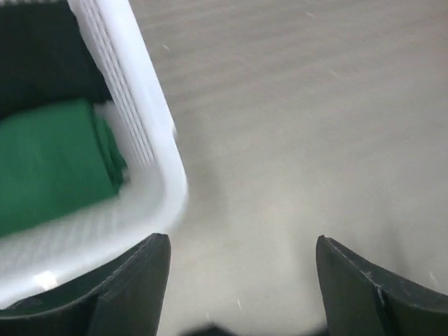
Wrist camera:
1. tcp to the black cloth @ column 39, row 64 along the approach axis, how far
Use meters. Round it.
0.13 m.
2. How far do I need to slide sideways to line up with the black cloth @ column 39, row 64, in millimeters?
Left: 135 mm.
